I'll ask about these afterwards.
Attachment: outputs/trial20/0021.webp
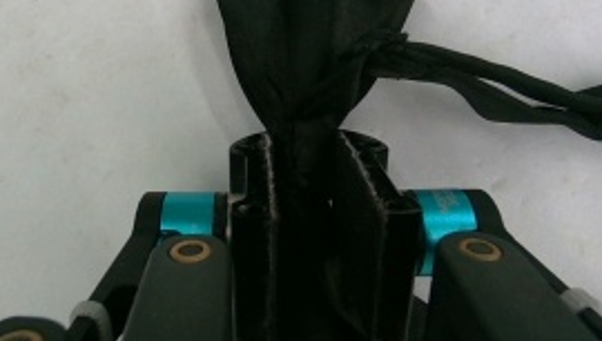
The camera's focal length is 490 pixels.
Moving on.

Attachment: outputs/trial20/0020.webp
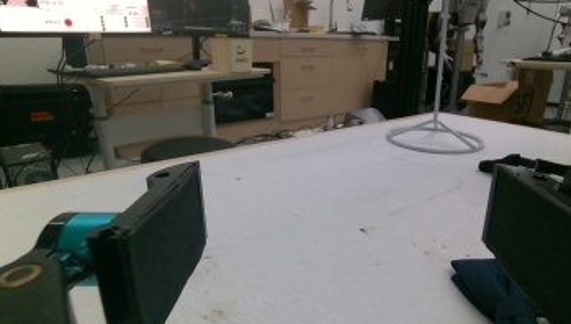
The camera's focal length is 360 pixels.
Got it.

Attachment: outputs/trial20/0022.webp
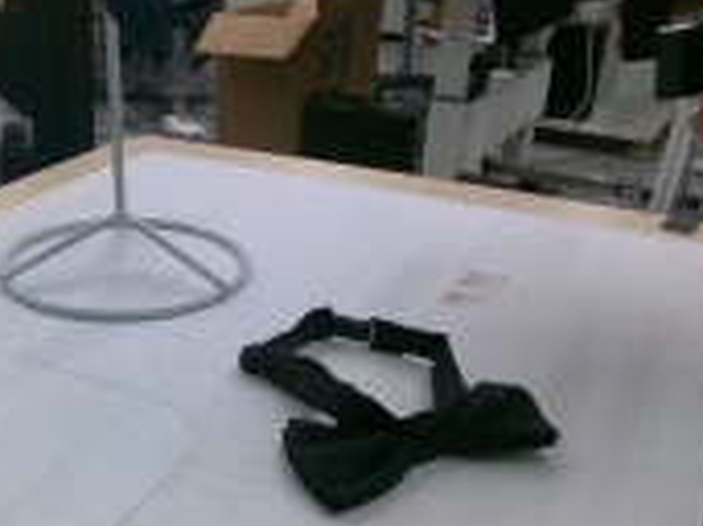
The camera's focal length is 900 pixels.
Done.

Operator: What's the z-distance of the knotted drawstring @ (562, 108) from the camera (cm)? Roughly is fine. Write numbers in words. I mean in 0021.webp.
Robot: Eleven centimetres.
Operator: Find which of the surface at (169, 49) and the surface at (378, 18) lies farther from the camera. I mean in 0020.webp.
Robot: The surface at (378, 18).
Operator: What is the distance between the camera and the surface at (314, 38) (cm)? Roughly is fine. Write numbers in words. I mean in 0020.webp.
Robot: Three hundred nine centimetres.
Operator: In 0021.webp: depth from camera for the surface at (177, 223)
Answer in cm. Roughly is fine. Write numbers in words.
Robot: Eight centimetres.
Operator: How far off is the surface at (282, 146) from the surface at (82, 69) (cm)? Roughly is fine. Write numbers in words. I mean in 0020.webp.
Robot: One hundred thirty-eight centimetres.
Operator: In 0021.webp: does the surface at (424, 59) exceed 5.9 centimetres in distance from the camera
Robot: Yes.
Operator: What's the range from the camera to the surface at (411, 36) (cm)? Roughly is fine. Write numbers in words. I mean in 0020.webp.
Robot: Two hundred eleven centimetres.
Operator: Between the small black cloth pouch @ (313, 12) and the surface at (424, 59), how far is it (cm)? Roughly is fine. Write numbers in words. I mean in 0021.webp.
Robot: Two centimetres.
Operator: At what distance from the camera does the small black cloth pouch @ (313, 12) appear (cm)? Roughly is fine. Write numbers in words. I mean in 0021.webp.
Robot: Nine centimetres.
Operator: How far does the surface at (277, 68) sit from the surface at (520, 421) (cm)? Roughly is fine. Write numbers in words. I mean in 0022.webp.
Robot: Two hundred centimetres.
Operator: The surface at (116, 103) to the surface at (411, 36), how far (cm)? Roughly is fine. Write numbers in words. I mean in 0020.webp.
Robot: One hundred ninety-one centimetres.
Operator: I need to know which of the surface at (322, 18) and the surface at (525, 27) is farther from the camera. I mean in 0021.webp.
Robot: The surface at (525, 27).
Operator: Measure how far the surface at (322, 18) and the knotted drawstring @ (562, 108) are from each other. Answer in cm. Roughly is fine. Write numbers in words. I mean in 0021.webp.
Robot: Six centimetres.
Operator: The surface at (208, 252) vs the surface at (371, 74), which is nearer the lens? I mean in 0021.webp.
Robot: The surface at (208, 252).
